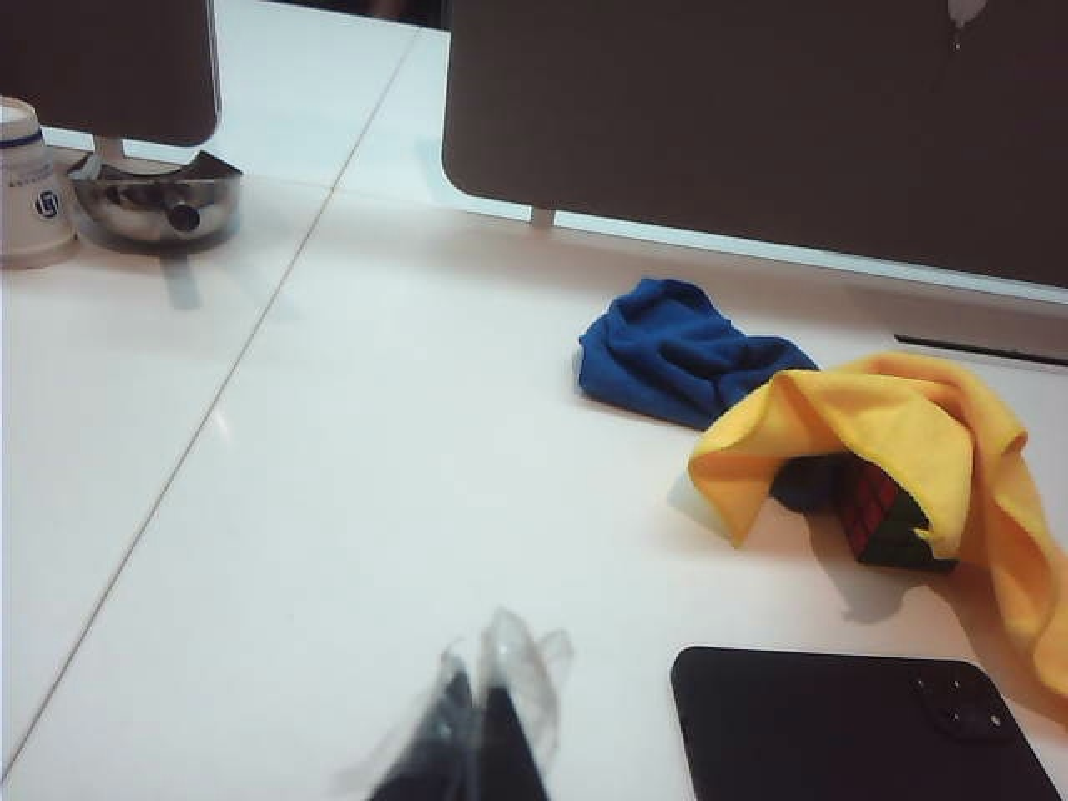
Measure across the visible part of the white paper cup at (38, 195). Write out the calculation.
Real size ≈ 9.0 cm
Opposite edges: (38, 122), (38, 256)
Size in pixels = 256 − 122 = 134 px
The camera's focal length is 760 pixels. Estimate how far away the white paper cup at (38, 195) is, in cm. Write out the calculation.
Distance = focal length × real size / size in pixels = 760 × 9.0 / 134 = 51.0 cm
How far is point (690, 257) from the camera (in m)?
0.741
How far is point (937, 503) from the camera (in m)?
0.355
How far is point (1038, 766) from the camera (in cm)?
34.0
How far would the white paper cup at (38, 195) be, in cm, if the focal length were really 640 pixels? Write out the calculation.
Distance = focal length × real size / size in pixels = 640 × 9.0 / 134 = 43.0 cm
